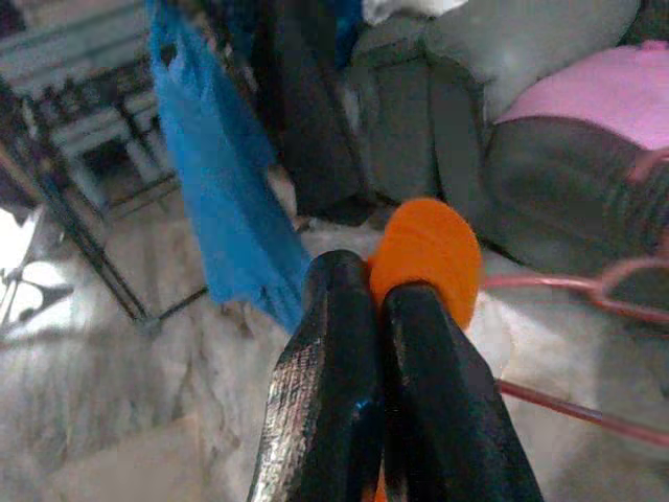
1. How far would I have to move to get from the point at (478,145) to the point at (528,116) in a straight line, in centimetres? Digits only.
15.4
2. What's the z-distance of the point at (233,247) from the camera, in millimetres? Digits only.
614
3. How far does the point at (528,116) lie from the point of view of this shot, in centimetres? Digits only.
78.5
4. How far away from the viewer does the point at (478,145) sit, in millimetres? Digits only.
931
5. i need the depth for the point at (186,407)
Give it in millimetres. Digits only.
990
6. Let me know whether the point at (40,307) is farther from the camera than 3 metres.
no
